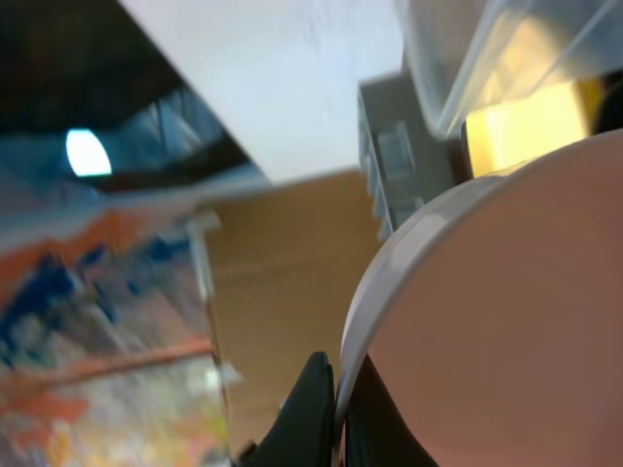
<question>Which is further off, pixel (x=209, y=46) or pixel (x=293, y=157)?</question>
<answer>Pixel (x=293, y=157), I'd say.</answer>
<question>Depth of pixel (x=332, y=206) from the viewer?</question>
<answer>I'd estimate 119.0 centimetres.</answer>
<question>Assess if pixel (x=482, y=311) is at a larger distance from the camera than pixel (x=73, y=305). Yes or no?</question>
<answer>No</answer>
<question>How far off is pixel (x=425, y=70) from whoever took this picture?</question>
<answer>Close to 54.4 centimetres.</answer>
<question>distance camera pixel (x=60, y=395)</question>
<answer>It's 128.3 centimetres away.</answer>
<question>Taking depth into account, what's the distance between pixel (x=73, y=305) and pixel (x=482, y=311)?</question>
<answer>roughly 143.7 centimetres</answer>
